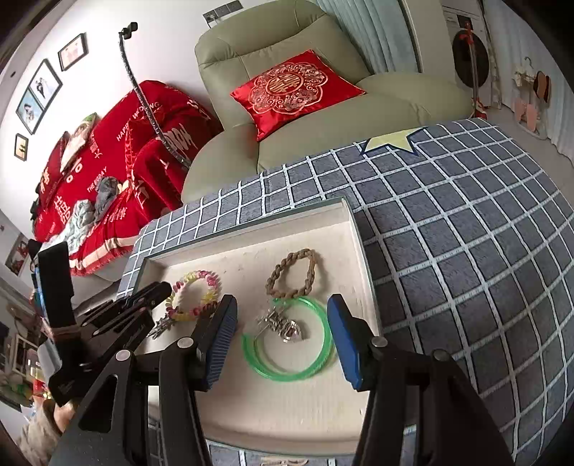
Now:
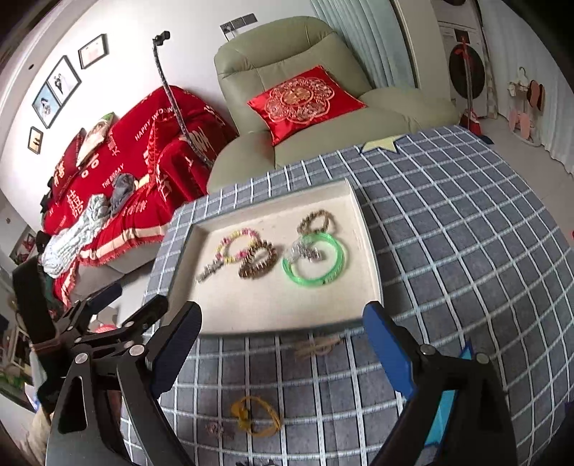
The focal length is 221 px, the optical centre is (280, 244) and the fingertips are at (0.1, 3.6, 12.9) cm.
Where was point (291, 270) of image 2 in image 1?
[254, 352]
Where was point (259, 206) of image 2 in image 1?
[221, 238]
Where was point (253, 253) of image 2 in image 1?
[209, 313]
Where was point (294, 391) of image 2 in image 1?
out of view
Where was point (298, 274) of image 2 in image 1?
[265, 360]
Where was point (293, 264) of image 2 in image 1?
[259, 342]
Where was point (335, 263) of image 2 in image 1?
[321, 349]
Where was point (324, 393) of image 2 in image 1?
out of view
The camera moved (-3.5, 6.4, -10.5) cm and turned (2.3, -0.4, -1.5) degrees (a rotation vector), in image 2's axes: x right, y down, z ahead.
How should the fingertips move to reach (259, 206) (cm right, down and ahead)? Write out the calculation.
Same point in image 1: (221, 238)
Lens distortion: small
Without the rotation = (221, 238) rotated by (-2.3, 0.4, 1.5) degrees = (223, 245)
Parallax in y = 245 - 206 = 39 px
Pixels from centre = 245 - 244 = 1 px
Depth = (focal length * move down - pixels from centre * move ahead) / parallax = (221 * 6.4 - 1 * (-10.5)) / 39 = (1414.4 - (-10.5)) / 39 = 1424.9 / 39 = 36.5 cm
Right of the camera: about -3.6 cm
Down from the camera: about -6.4 cm
Offset = (right, down, depth) - fingertips = (-3.6, -6.4, 36.5) - (0.1, 3.6, 12.9) = (-3.7, -10.0, 23.6) cm
Between the fingers? no
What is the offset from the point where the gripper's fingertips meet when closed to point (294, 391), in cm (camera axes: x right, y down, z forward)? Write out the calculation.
Same point in image 1: out of view, so can't triangulate
Depth: about 18.9 cm
Right of the camera: about 1.4 cm
Down from the camera: about 15.0 cm
Offset = (right, down, depth) - fingertips = (1.4, 15.0, 18.9) - (0.1, 3.6, 12.9) = (1.3, 11.4, 6.0) cm
Between the fingers? no
